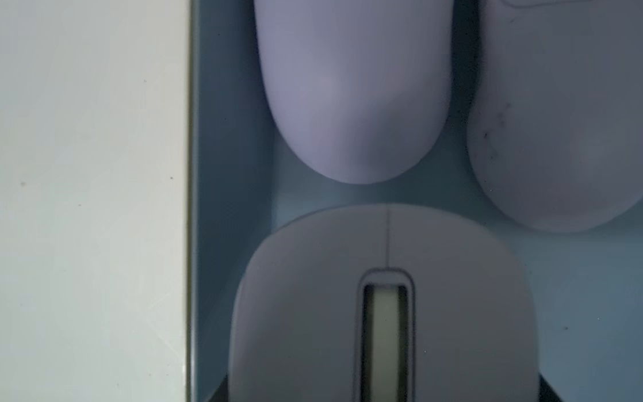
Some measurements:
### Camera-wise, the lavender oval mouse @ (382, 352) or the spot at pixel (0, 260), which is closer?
lavender oval mouse @ (382, 352)

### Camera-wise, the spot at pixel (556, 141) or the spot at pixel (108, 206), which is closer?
spot at pixel (556, 141)

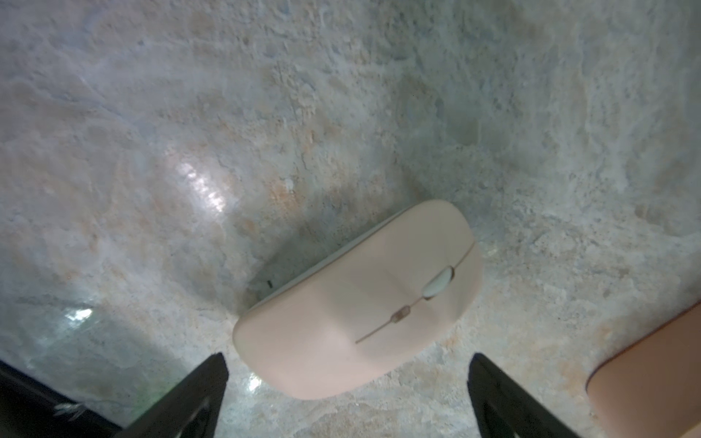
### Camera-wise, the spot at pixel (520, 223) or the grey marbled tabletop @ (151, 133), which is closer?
grey marbled tabletop @ (151, 133)

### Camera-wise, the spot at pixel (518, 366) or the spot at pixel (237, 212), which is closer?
spot at pixel (237, 212)

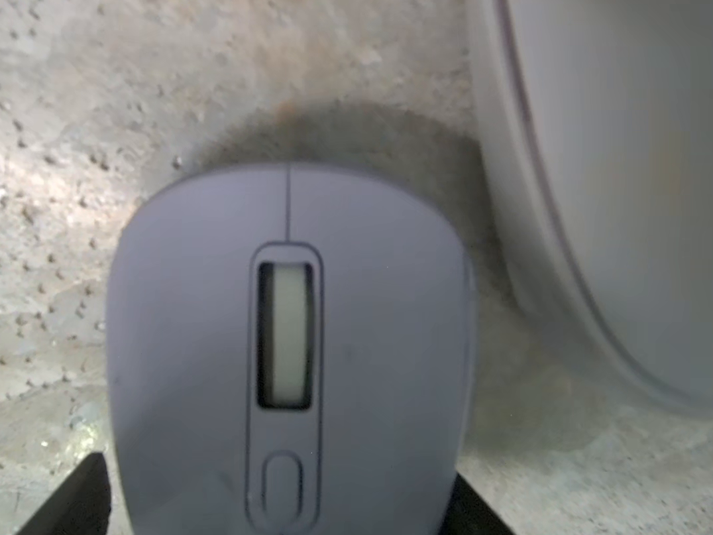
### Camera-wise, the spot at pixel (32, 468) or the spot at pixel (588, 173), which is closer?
spot at pixel (588, 173)

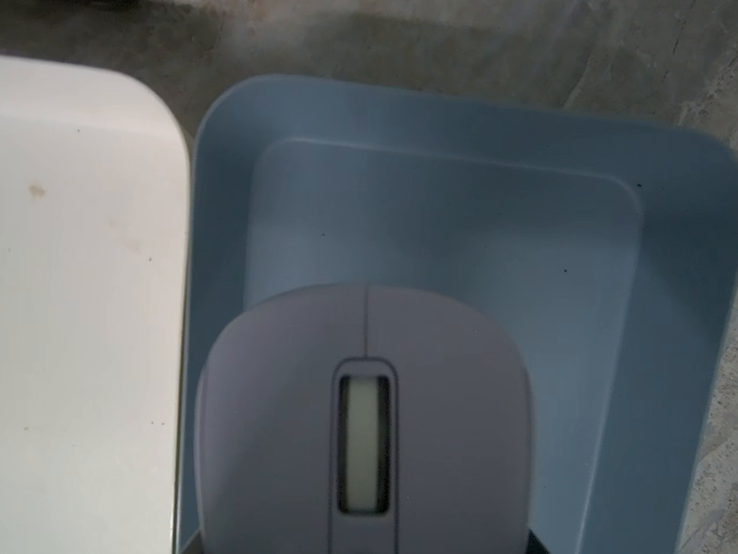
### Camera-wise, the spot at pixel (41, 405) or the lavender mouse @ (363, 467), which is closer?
lavender mouse @ (363, 467)

